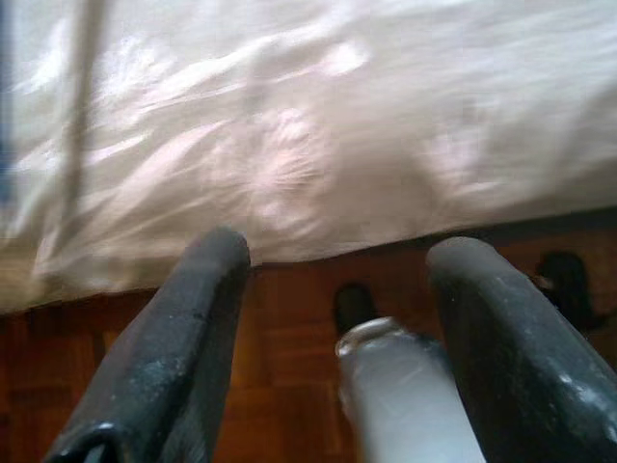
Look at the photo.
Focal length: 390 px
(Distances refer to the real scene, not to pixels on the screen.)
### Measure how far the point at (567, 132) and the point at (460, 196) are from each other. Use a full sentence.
A string stretched from the point at (567, 132) to the point at (460, 196) would measure 7.0 cm.

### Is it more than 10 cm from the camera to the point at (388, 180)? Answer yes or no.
Yes.

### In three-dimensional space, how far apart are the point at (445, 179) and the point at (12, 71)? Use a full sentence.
A string stretched from the point at (445, 179) to the point at (12, 71) would measure 30.8 cm.

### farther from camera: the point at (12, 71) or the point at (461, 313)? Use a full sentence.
In this photo, of the point at (12, 71) and the point at (461, 313), the more distant one is the point at (12, 71).

